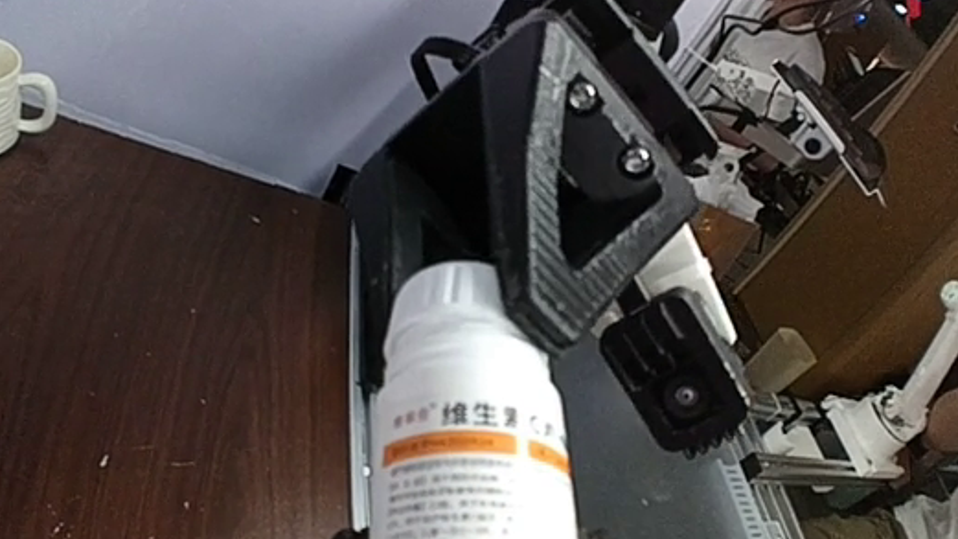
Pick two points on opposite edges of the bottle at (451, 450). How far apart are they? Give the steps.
Actual span ≈ 2.9 cm
Opposite edges: (374, 450), (565, 450)
Apparent span = 565 - 374 = 191 px
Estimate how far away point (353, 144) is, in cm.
71.8
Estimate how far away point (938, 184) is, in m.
2.098
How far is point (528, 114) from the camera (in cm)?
11.6
